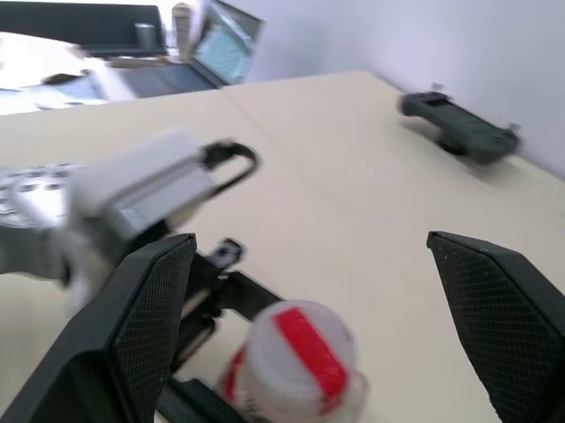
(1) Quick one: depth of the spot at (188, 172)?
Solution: ~138 millimeters
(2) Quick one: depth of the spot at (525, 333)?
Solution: ~64 millimeters
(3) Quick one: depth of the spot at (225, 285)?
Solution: ~195 millimeters
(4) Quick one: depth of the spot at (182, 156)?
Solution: ~134 millimeters
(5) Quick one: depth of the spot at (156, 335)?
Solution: ~73 millimeters
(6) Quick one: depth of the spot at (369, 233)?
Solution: ~419 millimeters
